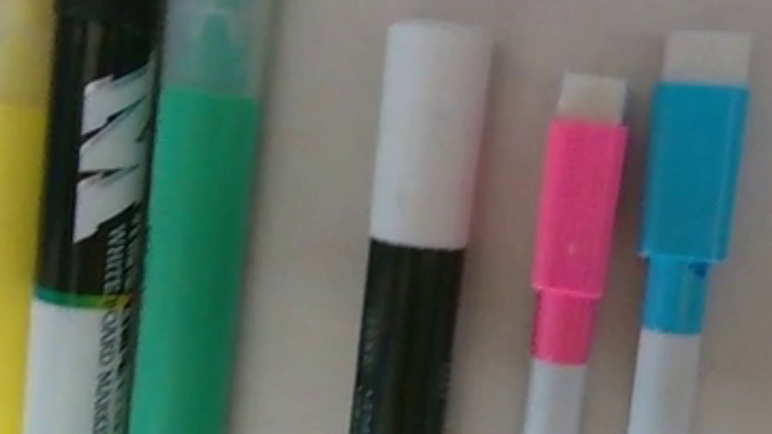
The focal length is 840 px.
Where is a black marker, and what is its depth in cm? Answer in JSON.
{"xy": [93, 214], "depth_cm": 13.0}
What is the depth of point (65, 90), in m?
0.127
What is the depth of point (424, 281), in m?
0.122
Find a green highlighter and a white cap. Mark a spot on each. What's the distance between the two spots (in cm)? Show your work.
Green highlighter: at (191, 244), depth ≈ 12.9 cm
White cap: at (428, 135), depth ≈ 11.9 cm
Difference in the image plane ≈ 4.0 cm
Depth difference = 12.9 − 11.9 = 1.0 cm
Straight-line distance = √(difference in the image plane² + depth difference²) = √(4.0² + 1.0²) = 4.1 cm
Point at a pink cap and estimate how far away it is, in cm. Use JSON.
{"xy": [578, 234], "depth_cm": 11.7}
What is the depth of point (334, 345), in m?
0.140
